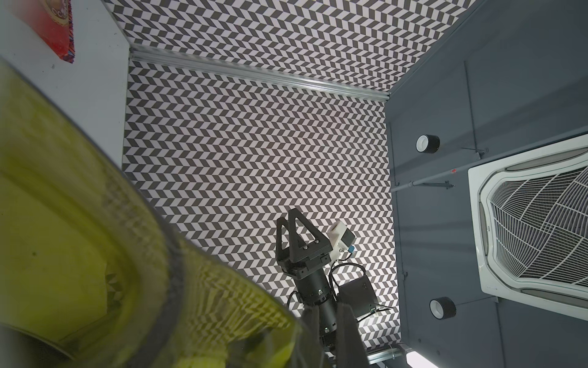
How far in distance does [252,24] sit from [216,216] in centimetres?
55.9

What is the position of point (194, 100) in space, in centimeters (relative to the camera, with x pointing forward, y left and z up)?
(74.1, 40.2, 31.0)

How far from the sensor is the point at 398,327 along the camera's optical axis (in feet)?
2.623

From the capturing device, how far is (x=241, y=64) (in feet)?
2.347

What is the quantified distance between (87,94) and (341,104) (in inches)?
31.53

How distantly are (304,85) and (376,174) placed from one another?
18.02 inches

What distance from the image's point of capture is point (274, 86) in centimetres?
82.4

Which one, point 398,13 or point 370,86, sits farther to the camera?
point 370,86

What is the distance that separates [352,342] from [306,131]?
0.809 meters

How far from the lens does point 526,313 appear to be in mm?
1411

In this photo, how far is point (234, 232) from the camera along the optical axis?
71.6 centimetres

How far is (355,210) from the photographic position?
83.9 cm

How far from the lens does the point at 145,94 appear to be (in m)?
0.701

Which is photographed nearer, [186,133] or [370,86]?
[186,133]

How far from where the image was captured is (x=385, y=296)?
2.719ft

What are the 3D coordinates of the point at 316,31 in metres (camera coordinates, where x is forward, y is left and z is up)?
(0.616, -0.033, 0.453)

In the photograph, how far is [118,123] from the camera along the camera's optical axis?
0.603 meters

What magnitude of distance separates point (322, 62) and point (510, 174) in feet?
4.178

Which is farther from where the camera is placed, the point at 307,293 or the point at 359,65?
the point at 359,65

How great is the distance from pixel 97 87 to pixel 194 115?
0.250 meters

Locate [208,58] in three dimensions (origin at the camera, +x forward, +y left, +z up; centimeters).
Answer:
(68.2, 32.6, 41.8)

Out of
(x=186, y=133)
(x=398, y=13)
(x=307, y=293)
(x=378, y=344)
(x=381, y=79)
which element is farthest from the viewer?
(x=381, y=79)

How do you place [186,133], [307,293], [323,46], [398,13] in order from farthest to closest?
1. [186,133]
2. [323,46]
3. [398,13]
4. [307,293]
